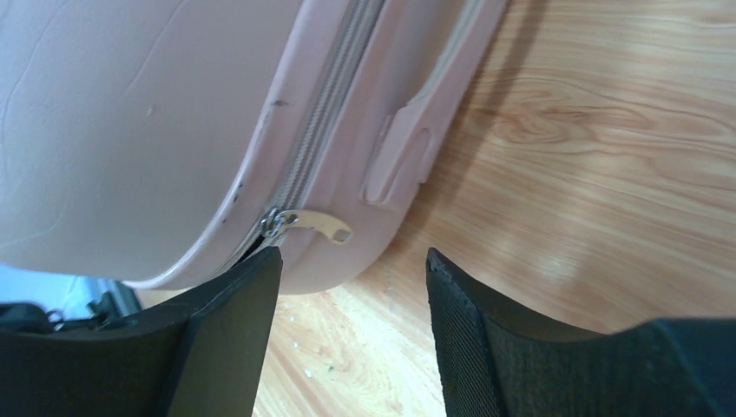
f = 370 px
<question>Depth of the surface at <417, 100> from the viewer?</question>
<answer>Close to 18.6 centimeters.</answer>
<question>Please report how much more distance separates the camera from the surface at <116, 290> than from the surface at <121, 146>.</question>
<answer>45.3 centimeters behind.</answer>
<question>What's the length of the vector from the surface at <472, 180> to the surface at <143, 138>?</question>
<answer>I get 18.0 centimeters.</answer>
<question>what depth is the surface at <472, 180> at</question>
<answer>Roughly 23.6 centimeters.</answer>
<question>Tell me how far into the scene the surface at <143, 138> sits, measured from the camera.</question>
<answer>Close to 13.2 centimeters.</answer>
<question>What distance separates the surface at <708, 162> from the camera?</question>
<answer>Estimated at 16.3 centimeters.</answer>
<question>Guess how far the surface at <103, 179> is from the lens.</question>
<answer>13.0 centimeters.</answer>
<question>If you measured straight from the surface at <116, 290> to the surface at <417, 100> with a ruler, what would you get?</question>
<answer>Just about 60.4 centimeters.</answer>
